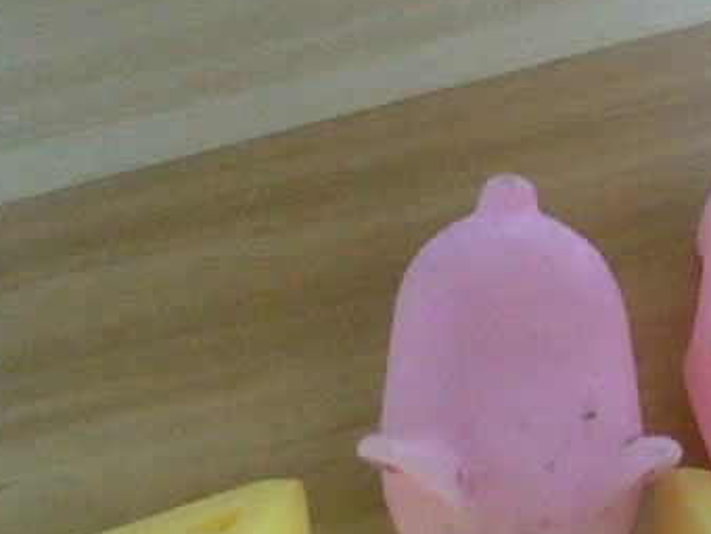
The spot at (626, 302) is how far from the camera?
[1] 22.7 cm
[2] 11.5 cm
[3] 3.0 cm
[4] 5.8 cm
2
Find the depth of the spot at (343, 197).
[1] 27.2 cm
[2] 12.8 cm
2
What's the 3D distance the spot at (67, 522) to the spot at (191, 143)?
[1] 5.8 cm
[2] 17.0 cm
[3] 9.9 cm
1
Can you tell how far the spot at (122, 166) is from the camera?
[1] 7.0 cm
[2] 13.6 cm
2
